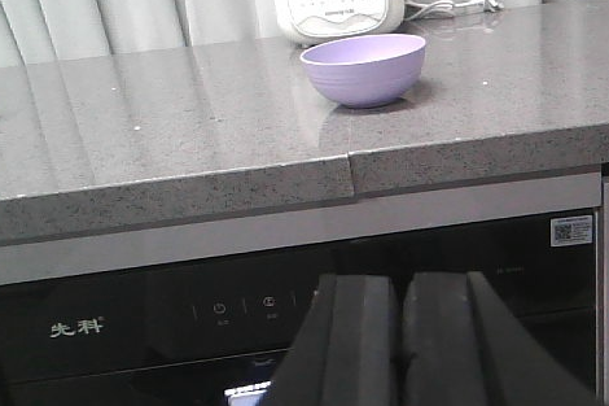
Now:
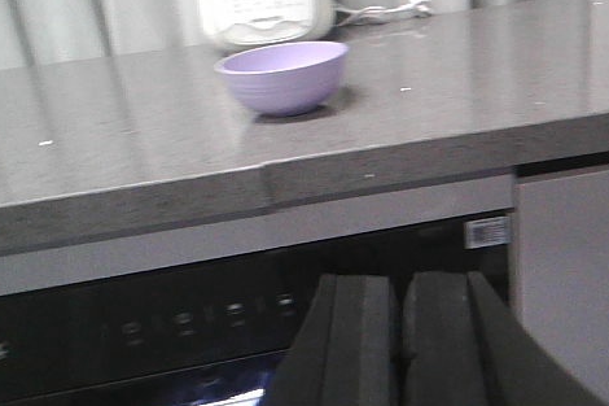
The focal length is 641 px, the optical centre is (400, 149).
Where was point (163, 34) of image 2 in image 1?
[237, 26]
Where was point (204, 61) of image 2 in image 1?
[281, 52]
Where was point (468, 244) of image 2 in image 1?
[552, 242]
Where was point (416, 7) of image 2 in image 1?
[487, 1]
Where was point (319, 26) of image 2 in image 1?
[390, 19]
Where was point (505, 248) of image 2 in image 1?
[590, 248]
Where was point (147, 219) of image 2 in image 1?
[236, 205]
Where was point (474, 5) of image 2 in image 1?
[546, 0]
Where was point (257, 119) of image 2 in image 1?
[337, 110]
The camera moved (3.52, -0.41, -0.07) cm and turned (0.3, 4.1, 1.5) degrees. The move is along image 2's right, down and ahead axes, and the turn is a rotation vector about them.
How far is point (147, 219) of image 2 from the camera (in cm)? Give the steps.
Same point in image 1: (236, 205)
Lens distortion: small
Without the rotation = (236, 205) rotated by (-0.3, -4.1, -1.5) degrees = (188, 215)
Disparity in x = 188 - 147 = 41 px
Pixels from centre = 188 - 400 = -212 px
Depth = (focal length * move right - pixels from centre * move ahead) / disparity = (641 * 3.52 - (-212) * (-0.07)) / 41 = (2256.32 - 14.84) / 41 = 2241.48 / 41 = 54.7 cm
